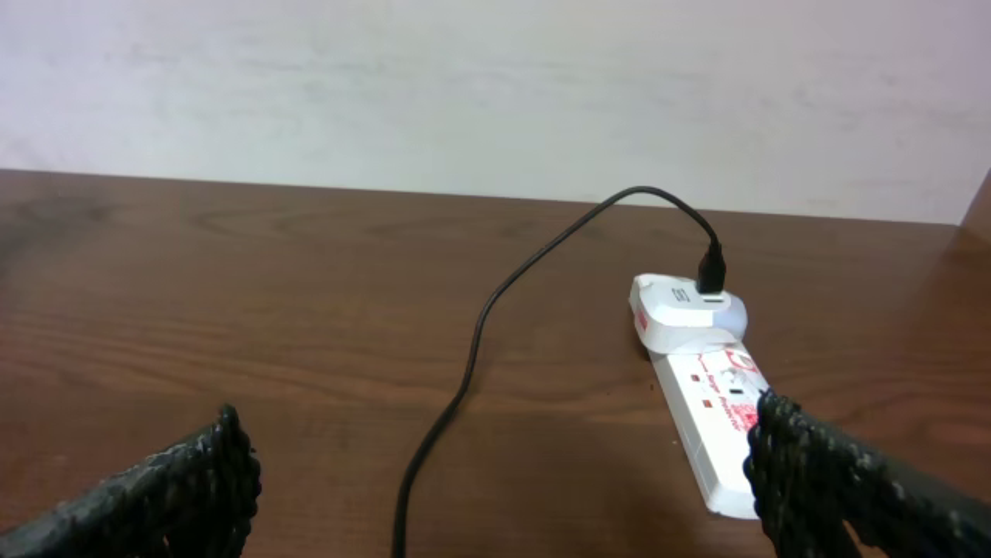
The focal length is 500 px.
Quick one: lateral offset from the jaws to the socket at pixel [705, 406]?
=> 126 millimetres to the right.
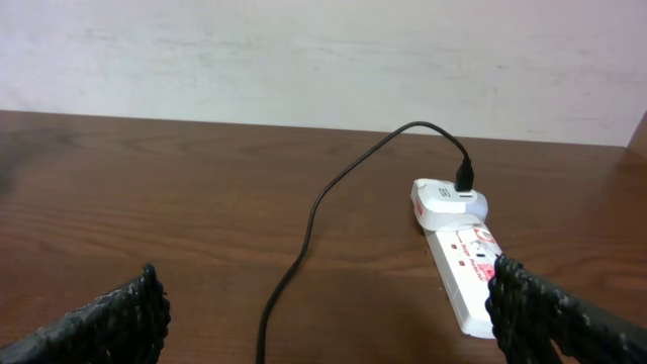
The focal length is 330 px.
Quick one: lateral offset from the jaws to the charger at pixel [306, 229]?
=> 17 millimetres to the left.
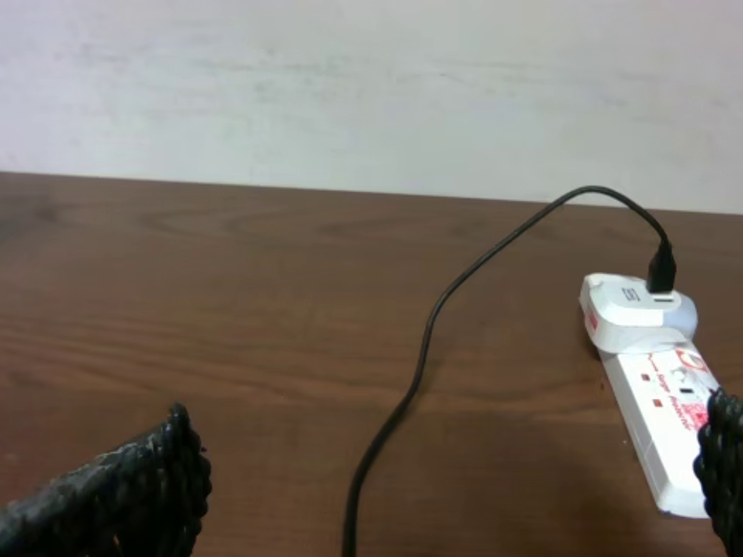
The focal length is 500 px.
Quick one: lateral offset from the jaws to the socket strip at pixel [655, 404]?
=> 127 millimetres to the right.
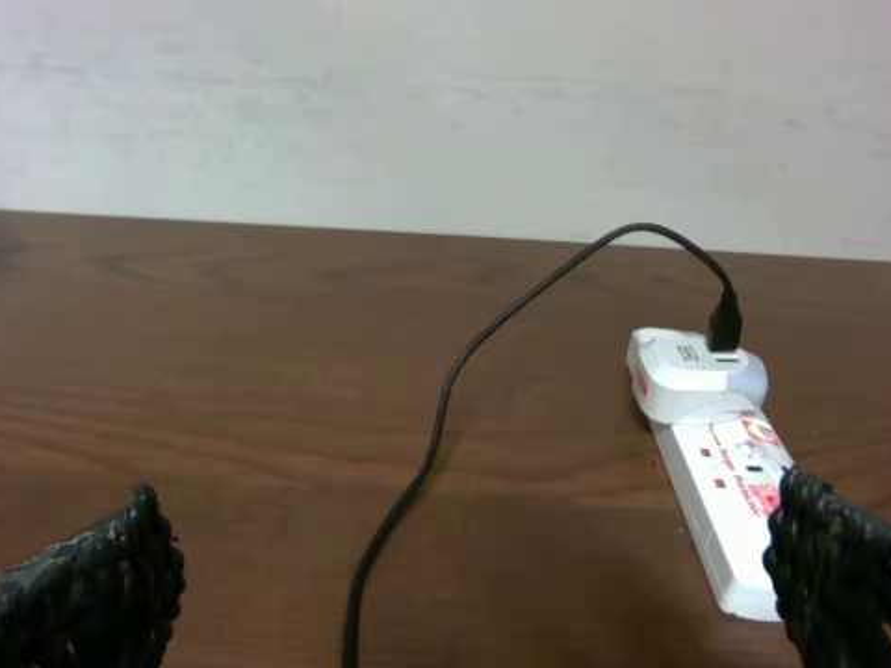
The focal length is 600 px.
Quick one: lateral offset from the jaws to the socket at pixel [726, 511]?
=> 125 millimetres to the right.
